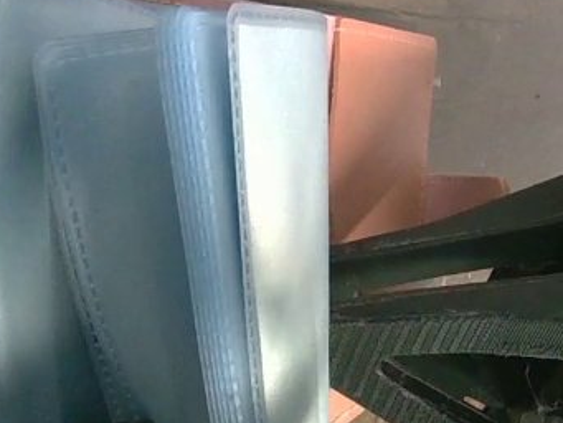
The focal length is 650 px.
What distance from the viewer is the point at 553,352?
0.392 ft

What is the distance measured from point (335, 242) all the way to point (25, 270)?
0.083 m

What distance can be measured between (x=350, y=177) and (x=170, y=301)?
0.244 ft

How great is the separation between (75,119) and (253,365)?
0.040m

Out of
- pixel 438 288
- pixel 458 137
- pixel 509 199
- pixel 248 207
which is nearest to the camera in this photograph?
pixel 248 207

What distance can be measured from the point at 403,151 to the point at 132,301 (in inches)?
4.05

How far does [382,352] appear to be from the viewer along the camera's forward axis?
126 mm

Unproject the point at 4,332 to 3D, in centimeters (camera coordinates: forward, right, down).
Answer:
(8.4, -3.5, 1.5)

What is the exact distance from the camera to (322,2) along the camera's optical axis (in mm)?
148

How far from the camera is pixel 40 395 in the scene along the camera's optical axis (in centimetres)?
8.9

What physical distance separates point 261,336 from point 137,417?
0.077 feet

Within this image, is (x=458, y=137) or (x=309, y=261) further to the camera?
(x=458, y=137)

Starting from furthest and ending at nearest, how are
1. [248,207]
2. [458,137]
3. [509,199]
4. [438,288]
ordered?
[458,137] > [509,199] > [438,288] > [248,207]

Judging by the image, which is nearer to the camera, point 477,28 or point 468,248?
point 468,248

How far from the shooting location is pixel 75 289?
3.62 inches

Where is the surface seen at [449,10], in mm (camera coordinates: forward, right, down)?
(206, 55, -65)

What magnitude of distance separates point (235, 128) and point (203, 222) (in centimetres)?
1.2

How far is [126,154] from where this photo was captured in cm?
8.3

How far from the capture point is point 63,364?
0.301 feet

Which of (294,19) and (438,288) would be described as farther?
(438,288)

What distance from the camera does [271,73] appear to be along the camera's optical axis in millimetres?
83

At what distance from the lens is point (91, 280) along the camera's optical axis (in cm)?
9.1

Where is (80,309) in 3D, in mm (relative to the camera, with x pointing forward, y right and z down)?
(93, -28, 14)
